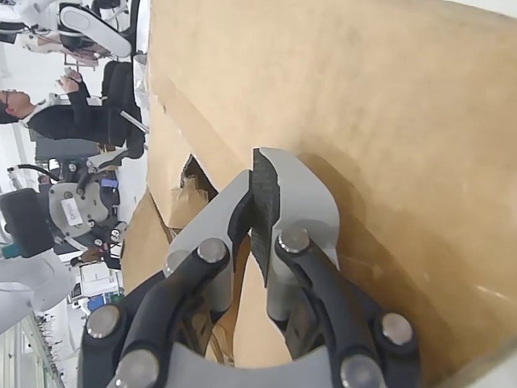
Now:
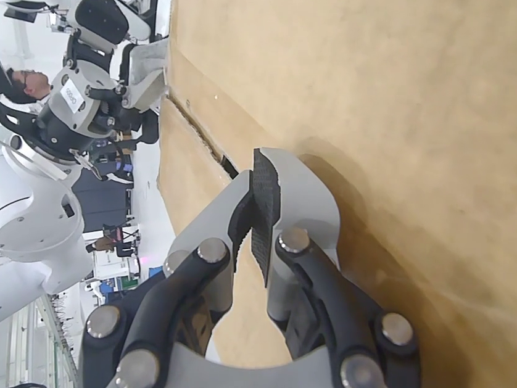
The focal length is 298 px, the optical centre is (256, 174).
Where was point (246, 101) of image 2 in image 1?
[211, 122]
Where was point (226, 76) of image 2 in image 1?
[195, 101]
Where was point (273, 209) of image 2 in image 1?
on the gripper
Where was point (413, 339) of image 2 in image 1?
on the gripper
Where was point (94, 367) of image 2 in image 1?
on the gripper
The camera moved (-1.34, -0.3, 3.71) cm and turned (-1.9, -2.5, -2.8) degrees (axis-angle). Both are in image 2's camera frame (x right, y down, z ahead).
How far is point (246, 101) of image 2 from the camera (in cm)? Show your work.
Same point in image 1: (211, 122)
Lens distortion: small
Corrected for the turn = (211, 122) rotated by (1.9, 2.5, 2.8) degrees = (227, 110)
Disparity in x = 227 - 246 = -19 px
Pixels from centre = 227 - 256 = -29 px
Depth = (focal length · move right - pixels from centre · move ahead) / disparity = (298 · (-1.34) - (-29) · 3.71) / (-19) = (-399.32 - (-107.59)) / (-19) = -291.73 / (-19) = 15.4 cm
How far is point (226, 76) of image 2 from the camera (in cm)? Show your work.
Same point in image 1: (195, 101)
Lens distortion: small
Corrected for the turn = (195, 101) rotated by (1.9, 2.5, 2.8) degrees = (212, 88)
Disparity in x = 212 - 226 = -14 px
Pixels from centre = 212 - 256 = -44 px
Depth = (focal length · move right - pixels from centre · move ahead) / disparity = (298 · (-1.34) - (-44) · 3.71) / (-14) = (-399.32 - (-163.24)) / (-14) = -236.08 / (-14) = 16.9 cm
